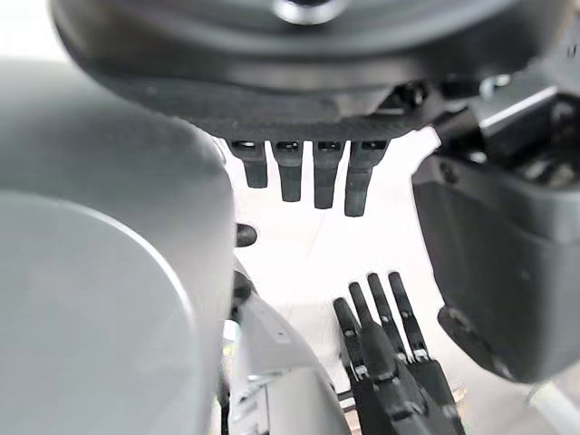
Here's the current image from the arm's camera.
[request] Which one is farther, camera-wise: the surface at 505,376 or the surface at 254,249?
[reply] The surface at 254,249 is the more distant one.
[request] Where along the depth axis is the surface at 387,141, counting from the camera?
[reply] 100mm.
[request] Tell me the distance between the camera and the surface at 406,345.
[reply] Depth: 284mm.
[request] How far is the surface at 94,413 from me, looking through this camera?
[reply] About 62mm.
